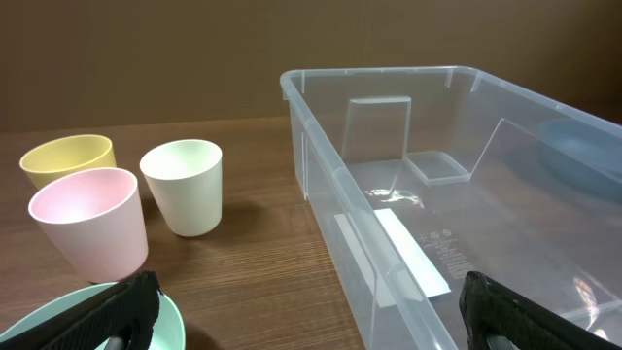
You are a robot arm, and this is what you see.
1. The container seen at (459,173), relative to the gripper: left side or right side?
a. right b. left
a
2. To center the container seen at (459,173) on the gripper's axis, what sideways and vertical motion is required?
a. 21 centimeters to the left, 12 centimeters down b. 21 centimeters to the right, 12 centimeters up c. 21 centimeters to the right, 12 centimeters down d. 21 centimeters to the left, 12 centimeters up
c
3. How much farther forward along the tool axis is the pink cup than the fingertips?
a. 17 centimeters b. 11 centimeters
a
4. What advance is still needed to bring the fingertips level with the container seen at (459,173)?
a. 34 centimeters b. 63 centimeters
a
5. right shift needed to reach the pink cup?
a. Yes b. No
b
